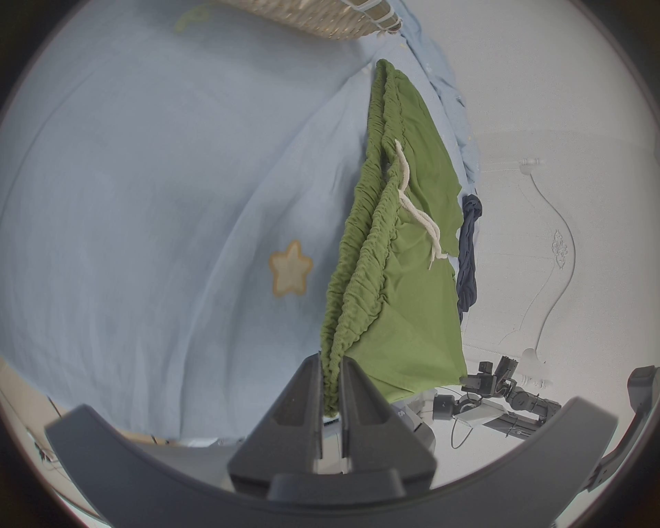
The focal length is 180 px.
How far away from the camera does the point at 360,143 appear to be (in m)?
0.157

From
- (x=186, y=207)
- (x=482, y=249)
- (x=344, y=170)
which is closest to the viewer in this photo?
(x=186, y=207)

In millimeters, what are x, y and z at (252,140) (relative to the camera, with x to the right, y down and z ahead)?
(-47, -76, 90)

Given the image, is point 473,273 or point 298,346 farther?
point 473,273

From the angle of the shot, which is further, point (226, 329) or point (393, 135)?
point (393, 135)

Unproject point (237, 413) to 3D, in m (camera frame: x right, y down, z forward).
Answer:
(-0.065, 0.104, 0.092)

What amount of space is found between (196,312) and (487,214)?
1407mm

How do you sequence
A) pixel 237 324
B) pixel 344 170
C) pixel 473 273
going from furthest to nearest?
pixel 473 273, pixel 344 170, pixel 237 324

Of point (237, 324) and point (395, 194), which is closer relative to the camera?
point (237, 324)

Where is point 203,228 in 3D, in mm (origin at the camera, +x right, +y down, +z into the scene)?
(-65, -18, 79)

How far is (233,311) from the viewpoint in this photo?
0.093 m

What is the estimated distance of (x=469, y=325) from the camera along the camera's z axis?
77.6 centimetres

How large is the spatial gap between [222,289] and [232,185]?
0.192 feet

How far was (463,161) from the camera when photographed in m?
0.645

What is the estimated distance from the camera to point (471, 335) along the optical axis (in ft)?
2.451

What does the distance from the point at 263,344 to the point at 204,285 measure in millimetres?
54

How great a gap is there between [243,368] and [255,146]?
0.139 metres

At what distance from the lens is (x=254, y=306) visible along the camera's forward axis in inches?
4.01

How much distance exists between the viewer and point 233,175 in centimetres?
8.6

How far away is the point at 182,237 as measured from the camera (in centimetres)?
7.2

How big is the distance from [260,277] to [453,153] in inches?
29.02

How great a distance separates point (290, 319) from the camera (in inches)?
4.75

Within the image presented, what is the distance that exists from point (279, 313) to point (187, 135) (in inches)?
4.73
